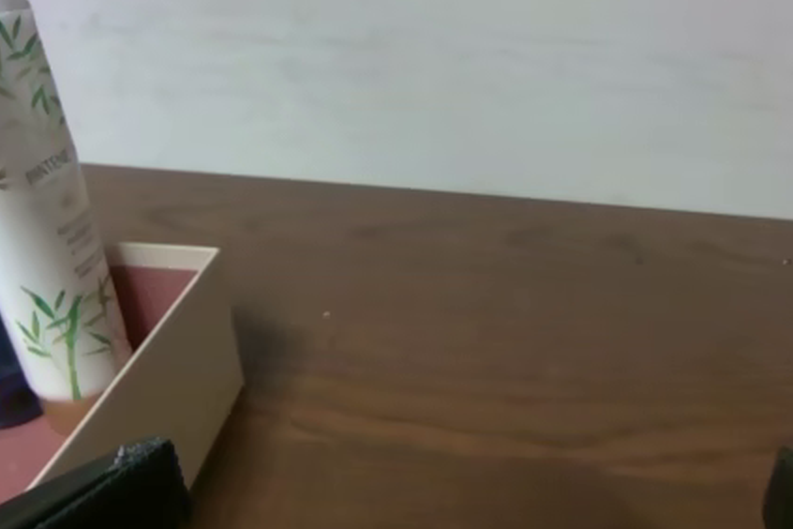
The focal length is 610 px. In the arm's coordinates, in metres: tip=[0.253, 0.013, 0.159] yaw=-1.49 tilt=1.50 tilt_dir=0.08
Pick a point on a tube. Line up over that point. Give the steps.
Tube: pixel (32, 197)
Going straight down, the gripper lands: below the picture
Gap right in the picture ≈ -0.188 m
Gap up in the picture ≈ 0.175 m
Picture right, in the arm's axes = (cos(yaw), sin(yaw)) = (cos(-1.49), sin(-1.49)) = (0.081, -0.997)
Picture up, in the arm's axes = (-sin(yaw), cos(yaw)) = (0.997, 0.081)
Move = gap right × picture right + gap up × picture up = -0.188 × (0.081, -0.997) + 0.175 × (0.997, 0.081) = (0.159, 0.202) m
Target = tip + move = (0.253, 0.013) + (0.159, 0.202) = (0.412, 0.215) m
Distance to move = √(0.159² + 0.202²) = 0.257 m
Lined up already (within 0.02 m)? 0.257 ≥ 0.02, so no
